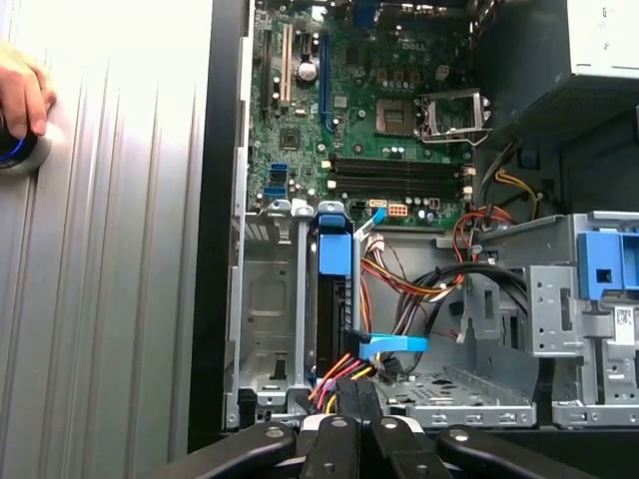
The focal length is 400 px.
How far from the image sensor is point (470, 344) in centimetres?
41.6

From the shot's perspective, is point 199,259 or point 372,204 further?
point 372,204

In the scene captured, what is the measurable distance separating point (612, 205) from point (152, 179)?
0.46 metres

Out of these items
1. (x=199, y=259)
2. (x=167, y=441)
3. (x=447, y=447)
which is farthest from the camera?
(x=167, y=441)

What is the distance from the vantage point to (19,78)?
14.24 inches

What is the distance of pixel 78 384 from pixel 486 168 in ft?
1.57

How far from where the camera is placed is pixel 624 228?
0.885ft

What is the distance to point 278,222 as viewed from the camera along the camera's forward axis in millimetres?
296

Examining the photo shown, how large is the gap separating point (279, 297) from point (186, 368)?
0.382ft

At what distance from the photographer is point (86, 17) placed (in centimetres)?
43.1

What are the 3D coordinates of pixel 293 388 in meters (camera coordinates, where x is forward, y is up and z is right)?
(0.248, -0.091, -0.017)

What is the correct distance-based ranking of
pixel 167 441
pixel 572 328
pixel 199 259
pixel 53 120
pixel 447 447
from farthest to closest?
pixel 53 120, pixel 167 441, pixel 572 328, pixel 199 259, pixel 447 447

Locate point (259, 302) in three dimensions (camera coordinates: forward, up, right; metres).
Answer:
(0.403, -0.060, -0.061)

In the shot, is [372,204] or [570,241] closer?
[570,241]

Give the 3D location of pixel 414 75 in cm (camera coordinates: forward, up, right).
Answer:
(42.6, 18.4, 10.4)

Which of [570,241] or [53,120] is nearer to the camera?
[570,241]

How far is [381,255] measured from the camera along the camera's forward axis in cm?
41.5

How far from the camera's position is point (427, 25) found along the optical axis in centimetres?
43.8

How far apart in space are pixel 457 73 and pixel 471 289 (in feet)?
0.79

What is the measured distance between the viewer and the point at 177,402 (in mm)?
390

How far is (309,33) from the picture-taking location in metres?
0.42

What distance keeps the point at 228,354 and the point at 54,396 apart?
262mm

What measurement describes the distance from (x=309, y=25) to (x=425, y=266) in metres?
0.29
